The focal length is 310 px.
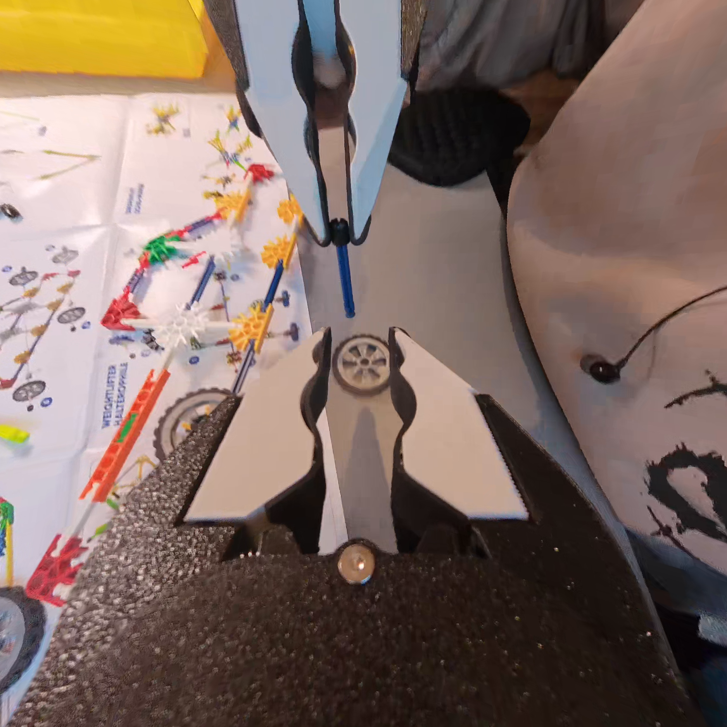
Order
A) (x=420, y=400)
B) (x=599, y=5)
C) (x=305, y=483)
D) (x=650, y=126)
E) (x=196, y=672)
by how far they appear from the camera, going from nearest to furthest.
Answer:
1. (x=196, y=672)
2. (x=305, y=483)
3. (x=420, y=400)
4. (x=650, y=126)
5. (x=599, y=5)

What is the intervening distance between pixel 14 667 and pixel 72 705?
18.4 cm

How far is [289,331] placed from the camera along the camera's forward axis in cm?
23.1

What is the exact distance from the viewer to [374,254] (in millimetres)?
267

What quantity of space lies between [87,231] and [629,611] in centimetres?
37.0

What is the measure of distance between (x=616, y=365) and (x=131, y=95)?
0.51 metres

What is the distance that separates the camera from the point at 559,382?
202 mm

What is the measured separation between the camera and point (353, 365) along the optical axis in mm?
222

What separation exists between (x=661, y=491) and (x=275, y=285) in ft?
0.85

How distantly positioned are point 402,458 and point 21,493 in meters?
0.23

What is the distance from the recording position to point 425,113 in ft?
1.07

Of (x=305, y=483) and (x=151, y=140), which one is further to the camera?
(x=151, y=140)

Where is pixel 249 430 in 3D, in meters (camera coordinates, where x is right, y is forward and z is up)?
(-0.030, 0.083, -0.018)

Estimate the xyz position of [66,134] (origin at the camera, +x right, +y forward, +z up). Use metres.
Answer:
(-0.285, 0.305, 0.220)

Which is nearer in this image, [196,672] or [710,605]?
[196,672]

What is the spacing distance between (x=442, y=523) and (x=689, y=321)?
0.526ft

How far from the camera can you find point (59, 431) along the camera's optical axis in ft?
0.63

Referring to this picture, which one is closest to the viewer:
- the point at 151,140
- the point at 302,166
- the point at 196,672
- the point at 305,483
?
the point at 196,672

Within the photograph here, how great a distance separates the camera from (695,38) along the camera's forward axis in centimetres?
14.7

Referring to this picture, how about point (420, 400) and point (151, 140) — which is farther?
point (151, 140)

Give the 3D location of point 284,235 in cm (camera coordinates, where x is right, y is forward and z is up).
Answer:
(-6.3, 25.4, 10.3)

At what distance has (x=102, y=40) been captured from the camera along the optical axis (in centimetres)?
32.1

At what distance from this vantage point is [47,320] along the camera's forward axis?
22.2 centimetres
